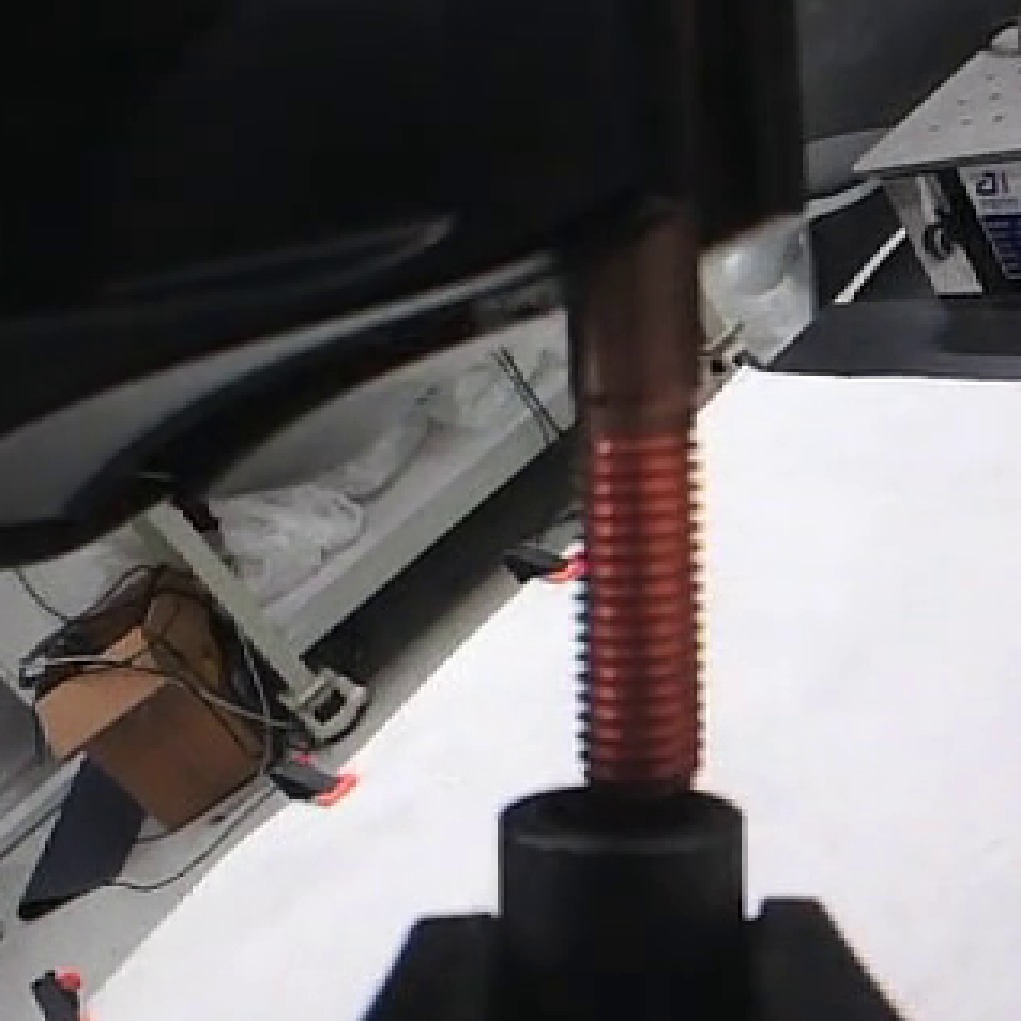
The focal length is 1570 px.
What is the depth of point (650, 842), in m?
0.103
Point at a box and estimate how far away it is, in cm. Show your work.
Pixel: (139, 711)
Edges: (94, 617), (209, 806)
Apparent span = sqrt((209 - 94)^2 + (806 - 617)^2) = 221 px
True span ≈ 36.1 cm
Distance from the camera = focal length * true span / apparent span = 1570 * 36.1 / 221 = 256.5 cm
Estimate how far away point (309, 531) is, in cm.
263.8
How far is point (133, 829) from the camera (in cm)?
259.1
